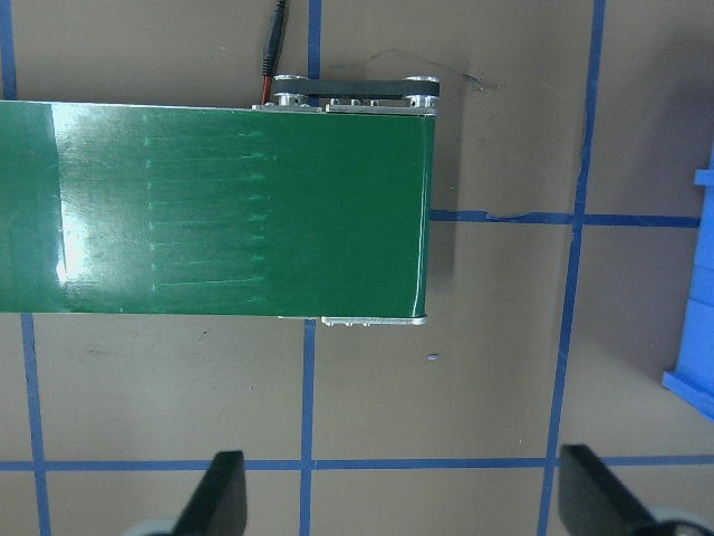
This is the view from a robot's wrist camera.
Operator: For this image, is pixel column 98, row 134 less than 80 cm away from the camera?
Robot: yes
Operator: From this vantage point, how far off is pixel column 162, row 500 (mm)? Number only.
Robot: 486
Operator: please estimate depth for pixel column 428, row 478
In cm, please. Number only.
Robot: 50.1
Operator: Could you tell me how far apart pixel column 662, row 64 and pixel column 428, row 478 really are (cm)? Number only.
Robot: 43.1
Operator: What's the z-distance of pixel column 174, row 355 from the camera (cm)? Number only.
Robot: 46.0
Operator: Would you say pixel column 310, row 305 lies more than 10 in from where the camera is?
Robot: yes
